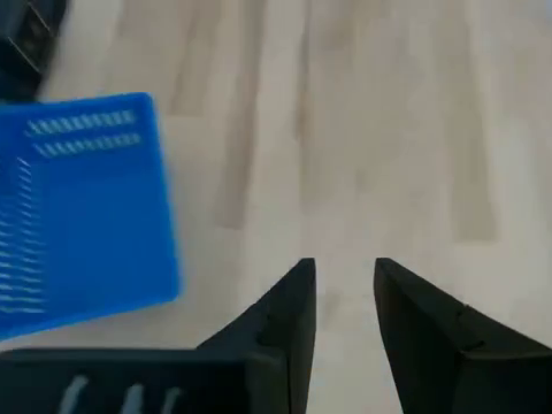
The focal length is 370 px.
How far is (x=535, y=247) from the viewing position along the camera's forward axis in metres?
0.325

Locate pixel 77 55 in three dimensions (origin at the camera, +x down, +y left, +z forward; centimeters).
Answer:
(-14.0, 18.2, 35.9)

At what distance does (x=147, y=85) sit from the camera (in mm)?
354

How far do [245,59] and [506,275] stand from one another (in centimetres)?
31.9

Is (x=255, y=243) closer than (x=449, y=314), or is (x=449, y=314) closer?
(x=449, y=314)

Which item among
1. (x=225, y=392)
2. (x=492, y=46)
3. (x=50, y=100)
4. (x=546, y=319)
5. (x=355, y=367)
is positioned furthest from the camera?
(x=492, y=46)

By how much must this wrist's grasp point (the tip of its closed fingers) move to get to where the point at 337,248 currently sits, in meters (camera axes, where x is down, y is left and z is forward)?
(0.016, -0.033, 0.205)

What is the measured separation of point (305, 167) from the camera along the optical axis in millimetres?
337

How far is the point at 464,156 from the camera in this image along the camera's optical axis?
1.159 ft

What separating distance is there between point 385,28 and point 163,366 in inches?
17.49

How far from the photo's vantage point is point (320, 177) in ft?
1.097

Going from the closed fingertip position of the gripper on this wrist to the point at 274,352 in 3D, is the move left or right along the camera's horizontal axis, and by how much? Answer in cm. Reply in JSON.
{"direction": "left", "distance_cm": 2.0}

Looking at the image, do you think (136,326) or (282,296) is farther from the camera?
(136,326)

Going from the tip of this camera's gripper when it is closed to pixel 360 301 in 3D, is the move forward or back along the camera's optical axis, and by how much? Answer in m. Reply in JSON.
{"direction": "forward", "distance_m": 0.191}

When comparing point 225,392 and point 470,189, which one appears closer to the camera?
point 225,392

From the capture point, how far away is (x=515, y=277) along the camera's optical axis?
31.4cm

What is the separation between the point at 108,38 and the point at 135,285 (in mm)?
240

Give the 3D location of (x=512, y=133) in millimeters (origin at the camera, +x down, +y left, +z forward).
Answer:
(-76, -247, 368)

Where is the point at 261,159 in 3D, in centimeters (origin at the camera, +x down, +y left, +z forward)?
(-4.3, 1.2, 33.6)

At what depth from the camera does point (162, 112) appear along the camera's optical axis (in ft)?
1.133

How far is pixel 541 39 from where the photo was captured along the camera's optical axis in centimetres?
41.8

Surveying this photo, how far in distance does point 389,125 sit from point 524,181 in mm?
147

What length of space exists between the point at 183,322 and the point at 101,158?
0.152 metres

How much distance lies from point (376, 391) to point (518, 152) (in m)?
0.274

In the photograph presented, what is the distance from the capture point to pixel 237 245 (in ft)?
1.010

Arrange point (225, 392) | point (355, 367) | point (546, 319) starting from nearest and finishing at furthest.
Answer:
point (225, 392) < point (355, 367) < point (546, 319)

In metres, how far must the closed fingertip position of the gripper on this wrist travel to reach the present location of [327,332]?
0.199
